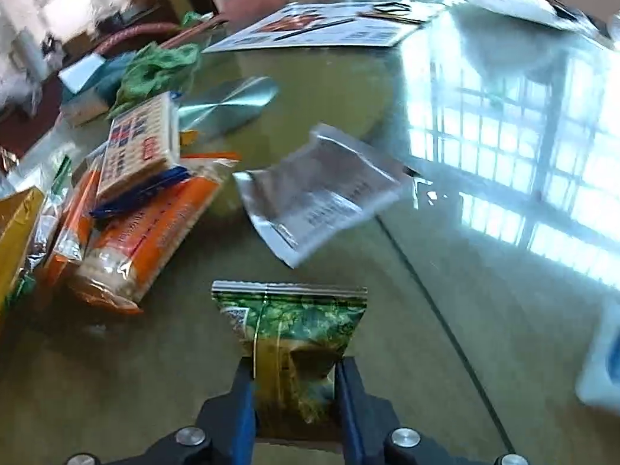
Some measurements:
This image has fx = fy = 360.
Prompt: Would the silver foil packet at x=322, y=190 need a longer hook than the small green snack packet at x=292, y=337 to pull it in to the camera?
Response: yes

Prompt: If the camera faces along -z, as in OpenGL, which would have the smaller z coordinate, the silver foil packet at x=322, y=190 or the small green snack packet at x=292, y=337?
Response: the silver foil packet

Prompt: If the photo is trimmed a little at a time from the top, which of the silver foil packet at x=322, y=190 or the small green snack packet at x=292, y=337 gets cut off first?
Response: the silver foil packet

